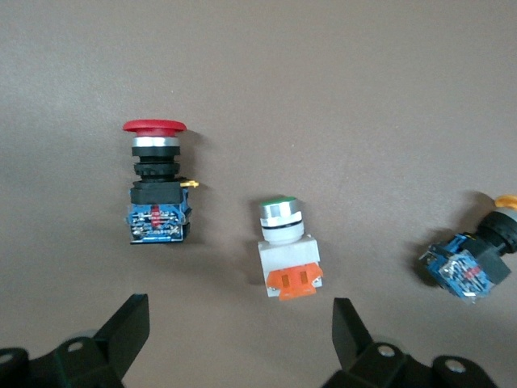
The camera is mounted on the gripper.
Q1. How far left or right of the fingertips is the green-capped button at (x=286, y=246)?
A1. 26 millimetres right or so.

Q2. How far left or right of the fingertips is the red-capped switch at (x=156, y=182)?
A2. 53 millimetres left or so.

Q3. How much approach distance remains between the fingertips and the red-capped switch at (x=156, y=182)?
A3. 30 millimetres from the fingertips.

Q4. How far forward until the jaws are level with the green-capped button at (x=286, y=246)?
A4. 33 millimetres in the pointing direction.

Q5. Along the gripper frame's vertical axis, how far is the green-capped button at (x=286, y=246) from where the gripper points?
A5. It's 29 millimetres up in the gripper's frame.

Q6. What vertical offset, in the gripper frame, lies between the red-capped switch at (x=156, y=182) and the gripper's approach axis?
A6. Move 69 millimetres up.

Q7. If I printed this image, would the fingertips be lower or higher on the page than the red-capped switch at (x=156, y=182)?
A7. In the image, the fingertips appear lower than the red-capped switch at (x=156, y=182).

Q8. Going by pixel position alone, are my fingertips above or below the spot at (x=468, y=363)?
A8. In the picture, the fingertips are above the spot at (x=468, y=363).

